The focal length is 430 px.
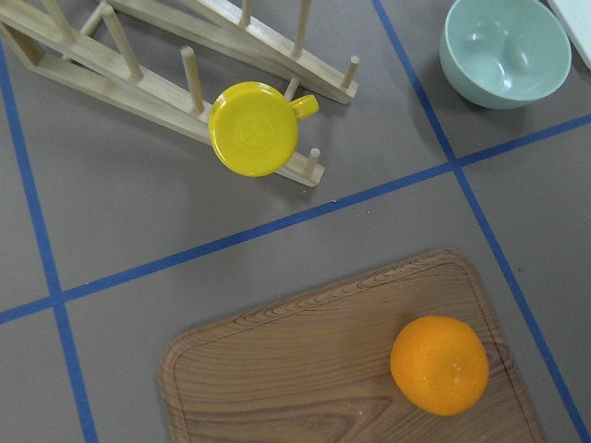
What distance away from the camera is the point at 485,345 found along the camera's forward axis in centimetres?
37.1

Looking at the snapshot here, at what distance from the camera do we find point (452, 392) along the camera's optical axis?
311mm

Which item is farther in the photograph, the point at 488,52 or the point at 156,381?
the point at 488,52

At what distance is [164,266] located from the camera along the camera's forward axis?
1.213ft

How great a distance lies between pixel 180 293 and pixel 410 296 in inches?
7.78

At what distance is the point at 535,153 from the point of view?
0.432 m

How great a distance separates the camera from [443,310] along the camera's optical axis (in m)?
0.372

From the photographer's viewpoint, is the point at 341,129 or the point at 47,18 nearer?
the point at 47,18

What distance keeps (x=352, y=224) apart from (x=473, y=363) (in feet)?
0.495

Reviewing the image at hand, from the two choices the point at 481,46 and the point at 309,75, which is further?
the point at 481,46

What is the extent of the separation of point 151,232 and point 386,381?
0.772 ft

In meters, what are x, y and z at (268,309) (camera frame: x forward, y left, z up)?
(0.356, 0.023, -0.072)

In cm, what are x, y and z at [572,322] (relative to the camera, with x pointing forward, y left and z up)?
(39.1, -25.3, -9.1)

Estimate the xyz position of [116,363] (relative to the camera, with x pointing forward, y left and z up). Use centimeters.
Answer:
(34.7, 14.5, -11.3)

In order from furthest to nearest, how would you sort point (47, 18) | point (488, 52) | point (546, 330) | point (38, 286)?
point (488, 52) → point (546, 330) → point (38, 286) → point (47, 18)

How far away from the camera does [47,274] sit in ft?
1.179

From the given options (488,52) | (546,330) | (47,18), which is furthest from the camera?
(488,52)

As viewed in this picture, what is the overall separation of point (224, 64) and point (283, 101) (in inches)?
6.23

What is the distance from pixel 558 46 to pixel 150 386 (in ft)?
1.595

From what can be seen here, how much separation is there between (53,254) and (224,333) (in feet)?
0.532

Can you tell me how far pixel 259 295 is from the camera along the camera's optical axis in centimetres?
37.1

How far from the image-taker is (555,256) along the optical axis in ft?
1.331

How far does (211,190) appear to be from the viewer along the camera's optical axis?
15.36 inches
